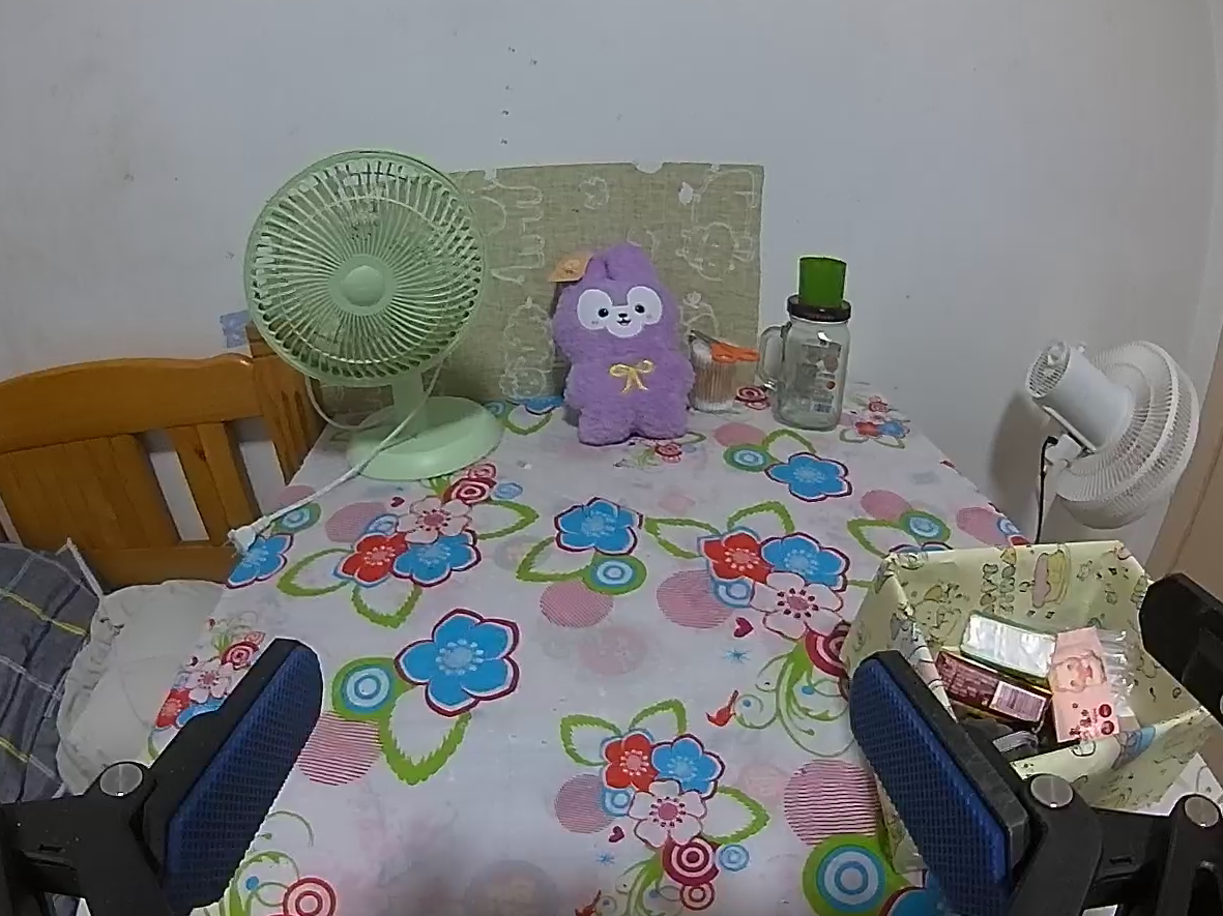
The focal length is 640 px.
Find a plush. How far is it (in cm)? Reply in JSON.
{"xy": [624, 347], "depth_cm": 64.9}
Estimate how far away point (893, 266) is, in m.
0.74
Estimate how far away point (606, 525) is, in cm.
54.1
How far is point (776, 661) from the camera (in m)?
0.39
